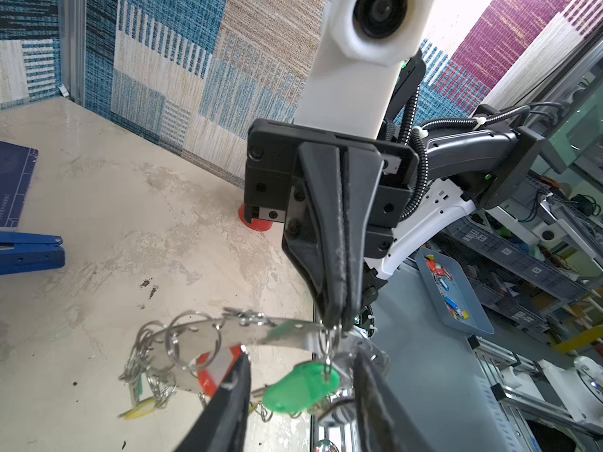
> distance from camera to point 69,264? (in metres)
roughly 0.373 m
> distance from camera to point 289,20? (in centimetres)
roughly 53.7 cm
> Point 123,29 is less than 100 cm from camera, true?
yes
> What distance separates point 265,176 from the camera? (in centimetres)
roughly 15.4 cm
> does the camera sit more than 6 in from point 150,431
yes
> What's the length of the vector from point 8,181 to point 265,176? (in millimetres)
roughly 505 mm
